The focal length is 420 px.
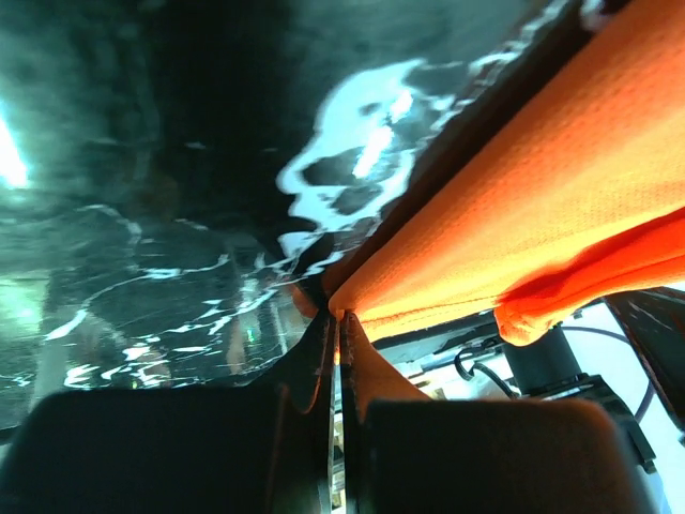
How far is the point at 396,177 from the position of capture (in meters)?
0.07

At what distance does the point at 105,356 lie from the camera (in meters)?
0.12

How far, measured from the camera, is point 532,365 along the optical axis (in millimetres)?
399

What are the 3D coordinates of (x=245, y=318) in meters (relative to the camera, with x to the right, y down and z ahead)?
(-0.030, 0.018, 0.129)

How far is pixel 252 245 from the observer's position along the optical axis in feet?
0.27

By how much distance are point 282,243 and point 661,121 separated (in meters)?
0.07

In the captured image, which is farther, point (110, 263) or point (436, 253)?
point (436, 253)

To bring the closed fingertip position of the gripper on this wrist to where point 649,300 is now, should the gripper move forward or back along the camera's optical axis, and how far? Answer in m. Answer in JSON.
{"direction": "forward", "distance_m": 0.070}

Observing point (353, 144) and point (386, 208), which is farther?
point (386, 208)

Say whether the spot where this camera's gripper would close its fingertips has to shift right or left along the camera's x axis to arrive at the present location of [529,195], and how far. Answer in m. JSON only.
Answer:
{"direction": "right", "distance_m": 0.039}

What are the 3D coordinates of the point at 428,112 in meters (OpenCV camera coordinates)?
(0.012, -0.021, 0.059)

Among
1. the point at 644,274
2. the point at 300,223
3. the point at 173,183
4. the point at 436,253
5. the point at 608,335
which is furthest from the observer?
the point at 608,335

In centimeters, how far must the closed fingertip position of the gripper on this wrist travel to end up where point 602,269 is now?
10.3

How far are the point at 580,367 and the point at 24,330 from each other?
0.46 meters

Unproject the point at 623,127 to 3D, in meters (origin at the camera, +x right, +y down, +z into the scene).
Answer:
(0.046, -0.022, 0.068)

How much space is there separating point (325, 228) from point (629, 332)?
0.22 meters

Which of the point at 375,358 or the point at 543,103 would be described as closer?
the point at 543,103

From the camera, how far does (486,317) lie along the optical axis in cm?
33.7

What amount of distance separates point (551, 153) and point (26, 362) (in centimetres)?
13.1

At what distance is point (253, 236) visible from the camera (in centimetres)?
7.9

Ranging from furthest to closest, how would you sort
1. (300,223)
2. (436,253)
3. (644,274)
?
(644,274), (436,253), (300,223)

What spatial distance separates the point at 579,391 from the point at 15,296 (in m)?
0.42

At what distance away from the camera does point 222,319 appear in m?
0.12

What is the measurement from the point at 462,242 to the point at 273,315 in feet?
0.22

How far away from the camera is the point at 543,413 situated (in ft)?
0.11

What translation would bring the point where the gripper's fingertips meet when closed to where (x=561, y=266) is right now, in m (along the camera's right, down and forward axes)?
(0.087, -0.017, 0.014)

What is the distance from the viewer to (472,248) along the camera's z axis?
10.9cm
